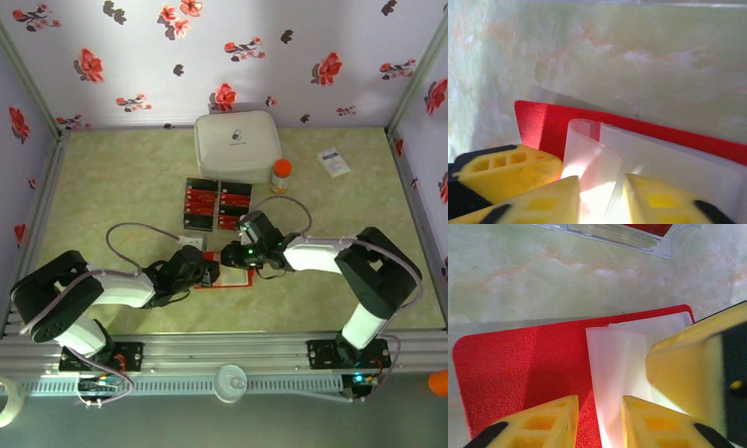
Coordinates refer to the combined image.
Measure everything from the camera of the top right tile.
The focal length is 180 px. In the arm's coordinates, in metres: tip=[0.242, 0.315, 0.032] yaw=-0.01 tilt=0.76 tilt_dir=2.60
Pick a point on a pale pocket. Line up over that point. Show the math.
Pale pocket: at (672, 158)
Where the gripper would land: (618, 173)
Gap right in the picture ≈ 0.030 m
Gap up in the picture ≈ 0.015 m
Picture right, in the arm's axes = (cos(yaw), sin(yaw)) = (cos(-0.01), sin(-0.01)) = (1.000, -0.010)
Picture up, in the arm's axes = (-sin(yaw), cos(yaw)) = (0.010, 1.000)
Move = gap right × picture right + gap up × picture up = 0.030 × (1.000, -0.010) + 0.015 × (0.010, 1.000) = (0.030, 0.015) m
Goal = tip + move = (0.242, 0.315) + (0.030, 0.015) = (0.272, 0.330) m
Distance to move = √(0.030² + 0.015²) = 0.034 m
Already lined up (within 0.02 m)? 0.034 ≥ 0.02, so no
